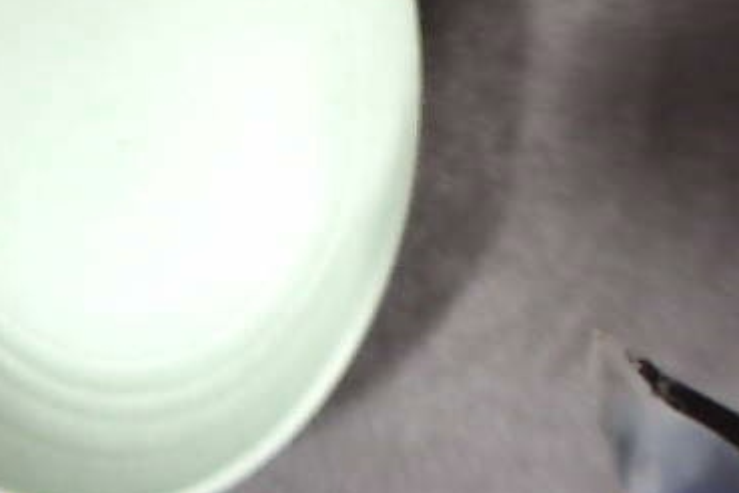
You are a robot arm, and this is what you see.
**Question:** How far back from the lens is the plate at <75, 101> in cm?
**Answer:** 22.9

**Question:** wrist view, how much up or down to line the jaws with the plate at <75, 101> in cm? Positive means up.
**Answer:** 1.2

**Question:** The plate at <75, 101>, relative to the gripper: left side or right side?
**Answer:** left

